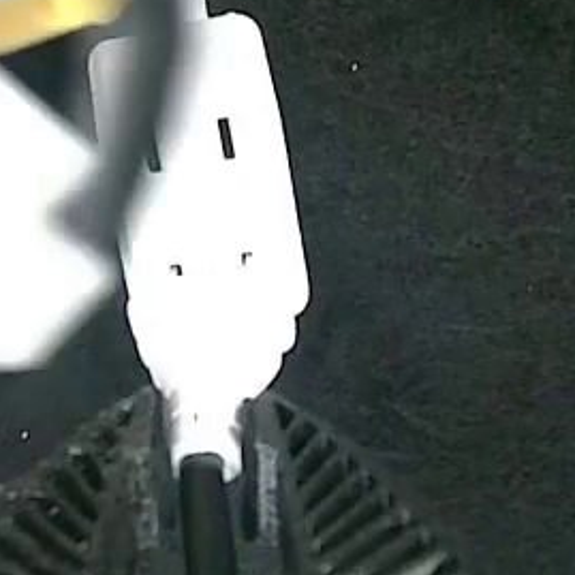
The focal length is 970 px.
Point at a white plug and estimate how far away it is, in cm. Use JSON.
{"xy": [214, 266], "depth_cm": 14.5}
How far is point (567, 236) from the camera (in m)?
0.185
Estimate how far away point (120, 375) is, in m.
0.190
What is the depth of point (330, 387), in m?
0.194
